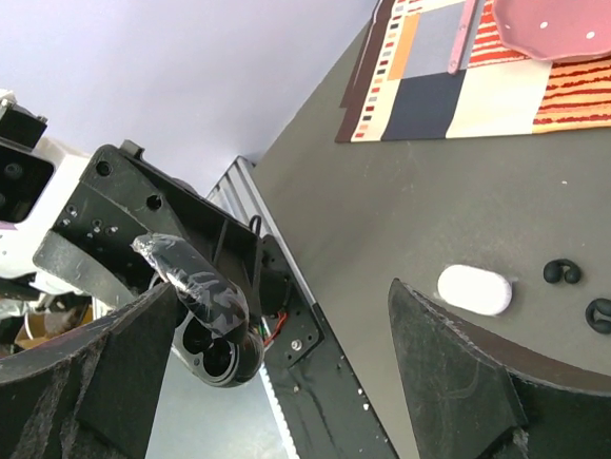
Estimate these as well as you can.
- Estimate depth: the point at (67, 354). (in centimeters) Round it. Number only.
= 8
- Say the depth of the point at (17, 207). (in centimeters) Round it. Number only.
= 22
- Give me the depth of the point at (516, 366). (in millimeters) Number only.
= 78
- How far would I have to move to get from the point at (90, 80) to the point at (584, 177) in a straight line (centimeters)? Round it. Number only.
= 63
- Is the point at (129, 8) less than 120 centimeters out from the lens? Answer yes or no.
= Yes.
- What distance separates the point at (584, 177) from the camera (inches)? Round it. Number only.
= 14
